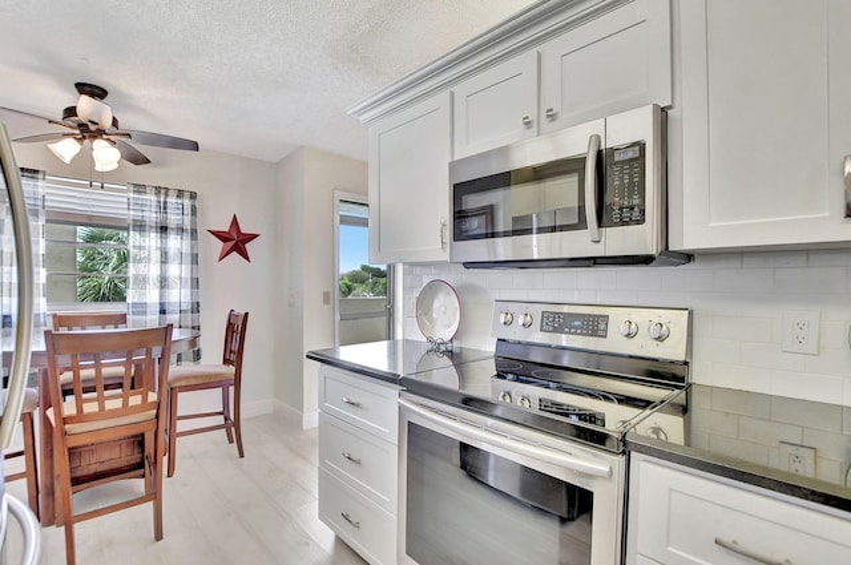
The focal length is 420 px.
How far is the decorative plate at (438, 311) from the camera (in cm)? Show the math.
Edge pixels: (438, 279), (438, 343)
Real size ~ 33.3 cm
Size in the image = 343 - 279 = 64 px
Distance from the camera = focal length * real size / size in the image = 420 * 33.3 / 64 = 218.5 cm
